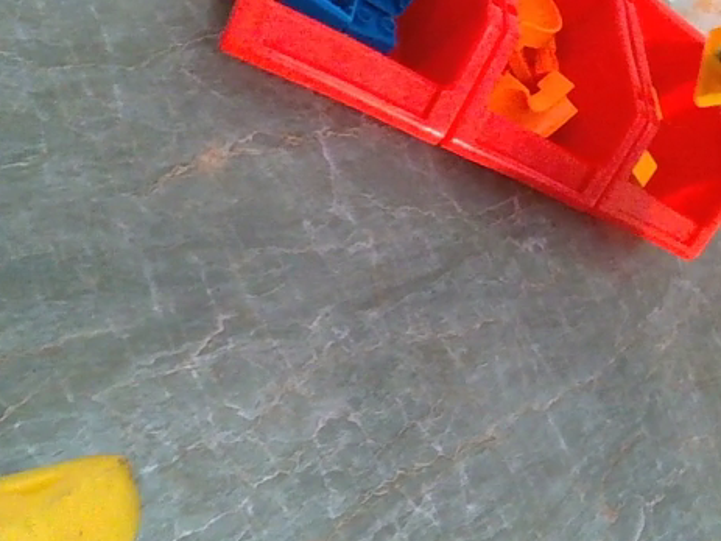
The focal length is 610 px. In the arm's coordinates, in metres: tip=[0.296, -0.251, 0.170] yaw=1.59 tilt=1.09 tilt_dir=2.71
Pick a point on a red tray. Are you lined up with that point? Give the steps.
Red tray: at (340, 75)
Where the gripper would land, going straight down: (132, 529)
Error right in the image ≈ 0.042 m
Error up in the image ≈ 0.195 m
Image right, in the arm's axes = (cos(yaw), sin(yaw)) = (cos(1.59), sin(1.59)) = (-0.019, 1.000)
Image up, in the arm's axes = (-sin(yaw), cos(yaw)) = (-1.000, -0.019)
Move = error right × image right + error up × image up = 0.042 × (-0.019, 1.000) + 0.195 × (-1.000, -0.019) = (-0.196, 0.038) m
Goal = tip + move = (0.296, -0.251) + (-0.196, 0.038) = (0.100, -0.213) m
Distance to move = √((-0.196)² + 0.038²) = 0.200 m
Lined up (within 0.02 m)? 0.200 ≥ 0.02, so no
